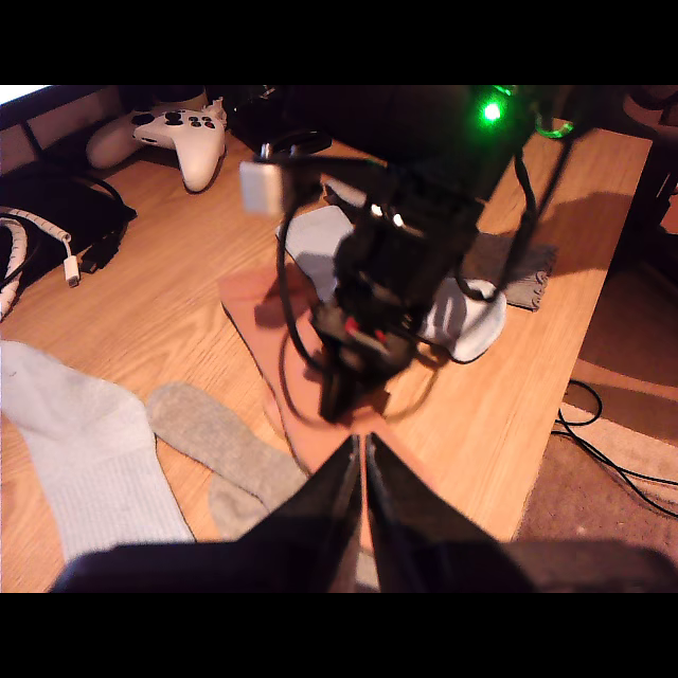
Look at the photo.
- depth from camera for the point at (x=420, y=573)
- 6.8 centimetres
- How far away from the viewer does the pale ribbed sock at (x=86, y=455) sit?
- 31.0 centimetres
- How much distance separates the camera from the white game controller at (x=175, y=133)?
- 51.5 centimetres
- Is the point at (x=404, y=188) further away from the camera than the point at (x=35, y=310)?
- No
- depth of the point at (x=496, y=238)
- 46.1 centimetres
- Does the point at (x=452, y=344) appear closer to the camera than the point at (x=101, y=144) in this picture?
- Yes
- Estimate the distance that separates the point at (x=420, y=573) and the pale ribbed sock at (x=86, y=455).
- 30.3 centimetres
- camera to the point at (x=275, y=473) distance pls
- 31.0 centimetres
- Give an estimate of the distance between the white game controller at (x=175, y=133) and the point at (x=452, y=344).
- 37.7 centimetres
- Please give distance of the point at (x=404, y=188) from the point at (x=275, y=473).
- 19.2 centimetres
